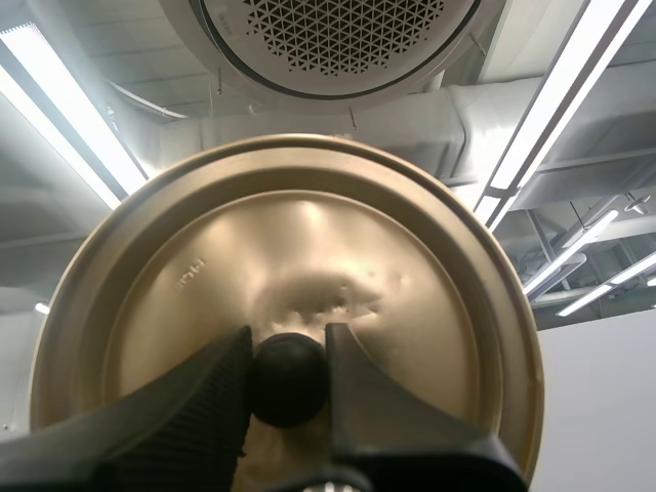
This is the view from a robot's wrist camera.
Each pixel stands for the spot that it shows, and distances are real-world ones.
Pixel (597, 130) and pixel (508, 84) are 50 cm apart.
Pixel (560, 258) and pixel (626, 362) are 356 cm apart.
Pixel (75, 19) and pixel (608, 210) are 354 cm apart.
Between pixel (75, 19) and pixel (560, 258), the greater distance from the camera belongs to pixel (560, 258).
The offset in depth of pixel (608, 210) relative to pixel (508, 84) is 101 cm.
Of the two, pixel (626, 362) and pixel (597, 130), the one nearest the camera is pixel (626, 362).
The depth at pixel (590, 436) is 41 cm.
